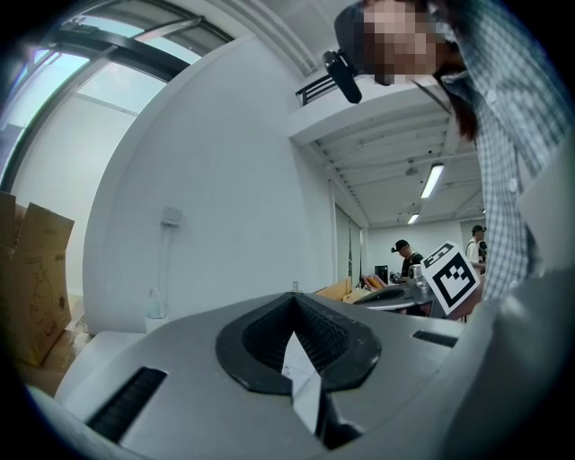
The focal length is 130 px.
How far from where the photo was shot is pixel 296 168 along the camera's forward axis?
1408 mm

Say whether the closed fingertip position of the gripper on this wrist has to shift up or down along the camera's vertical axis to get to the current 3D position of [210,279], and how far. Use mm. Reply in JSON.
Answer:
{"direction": "down", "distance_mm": 210}

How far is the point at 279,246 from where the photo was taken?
42.36 inches

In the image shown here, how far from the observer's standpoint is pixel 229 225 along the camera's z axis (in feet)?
2.483

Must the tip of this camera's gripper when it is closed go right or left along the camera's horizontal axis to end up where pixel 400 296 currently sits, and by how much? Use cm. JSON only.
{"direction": "right", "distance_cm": 17.4}

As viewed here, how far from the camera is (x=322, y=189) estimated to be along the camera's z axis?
192.1 centimetres

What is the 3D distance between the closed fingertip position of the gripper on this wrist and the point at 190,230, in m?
0.682

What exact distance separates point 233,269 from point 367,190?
308.3cm

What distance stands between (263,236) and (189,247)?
0.494 m

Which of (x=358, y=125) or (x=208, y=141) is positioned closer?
(x=208, y=141)

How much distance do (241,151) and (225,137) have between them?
0.146 m

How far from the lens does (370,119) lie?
3.804 feet

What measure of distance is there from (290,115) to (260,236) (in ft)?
5.318

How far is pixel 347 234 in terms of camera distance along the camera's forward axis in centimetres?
339.8

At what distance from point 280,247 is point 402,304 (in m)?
0.963

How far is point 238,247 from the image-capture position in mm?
788

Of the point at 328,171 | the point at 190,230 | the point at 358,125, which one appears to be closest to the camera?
the point at 190,230

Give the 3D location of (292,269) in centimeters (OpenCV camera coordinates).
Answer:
(3.3, 34.9, 116.8)

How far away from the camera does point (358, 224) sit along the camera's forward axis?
4.399m

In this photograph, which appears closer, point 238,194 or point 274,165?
point 238,194

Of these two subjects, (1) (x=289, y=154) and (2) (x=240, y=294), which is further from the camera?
(1) (x=289, y=154)

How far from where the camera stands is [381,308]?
16.6 centimetres

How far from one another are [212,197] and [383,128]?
1989 mm

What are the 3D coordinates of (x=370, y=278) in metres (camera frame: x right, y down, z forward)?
(2.188, 1.296, 3.192)

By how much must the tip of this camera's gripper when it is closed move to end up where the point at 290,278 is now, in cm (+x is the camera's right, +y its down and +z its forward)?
(0.9, 37.5, 102.5)

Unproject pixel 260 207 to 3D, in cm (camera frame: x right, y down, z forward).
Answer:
(-20.1, -16.4, 96.2)

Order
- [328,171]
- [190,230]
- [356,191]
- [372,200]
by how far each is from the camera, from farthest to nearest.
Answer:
[372,200]
[356,191]
[328,171]
[190,230]
